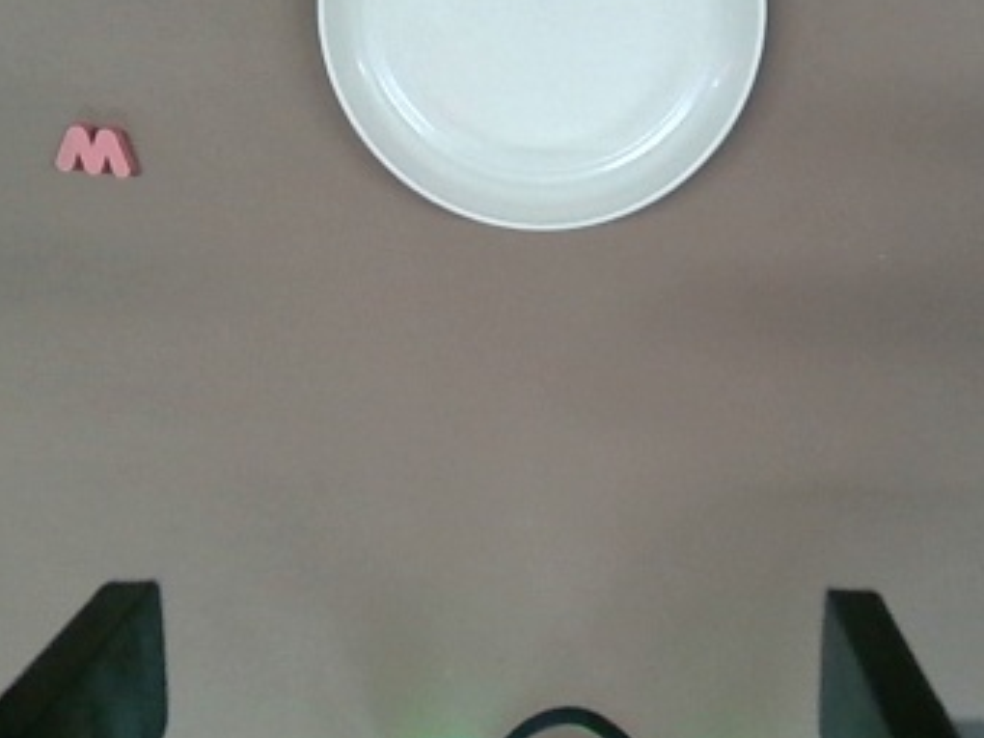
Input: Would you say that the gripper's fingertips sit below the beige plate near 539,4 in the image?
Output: yes
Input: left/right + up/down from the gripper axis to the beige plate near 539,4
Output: left: 3 millimeters, up: 111 millimeters
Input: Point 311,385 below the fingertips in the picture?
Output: no
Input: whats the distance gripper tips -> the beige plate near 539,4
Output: 384 millimeters
